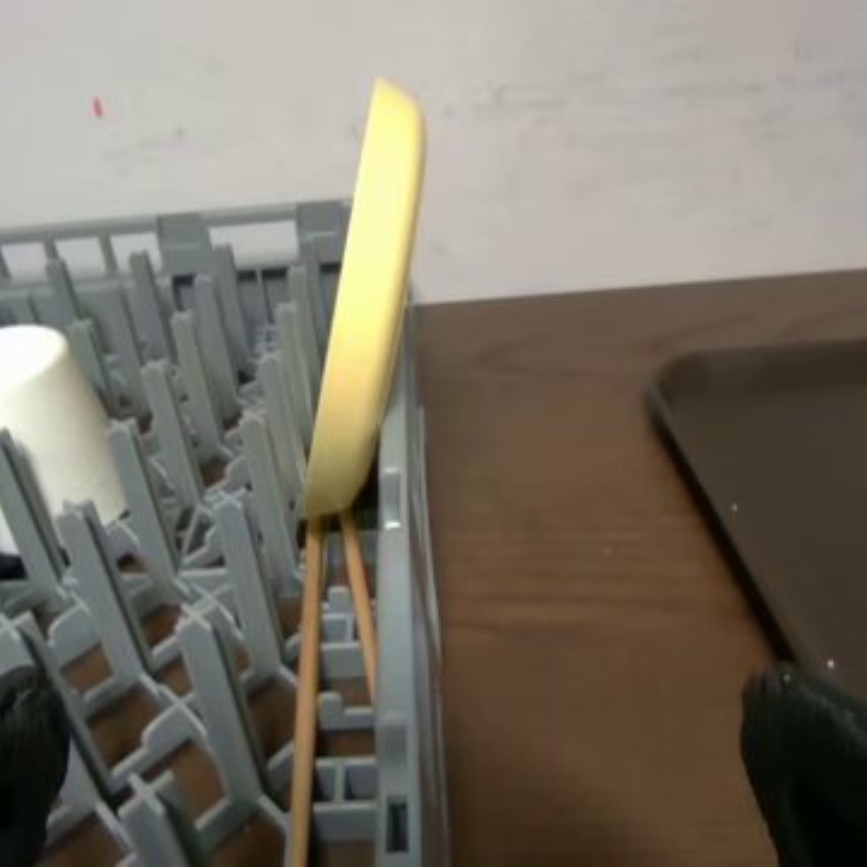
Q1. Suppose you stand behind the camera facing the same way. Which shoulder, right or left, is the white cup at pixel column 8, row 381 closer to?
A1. left

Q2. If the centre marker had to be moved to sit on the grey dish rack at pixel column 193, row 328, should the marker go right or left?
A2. left

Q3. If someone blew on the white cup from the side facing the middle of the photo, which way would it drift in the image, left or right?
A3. left

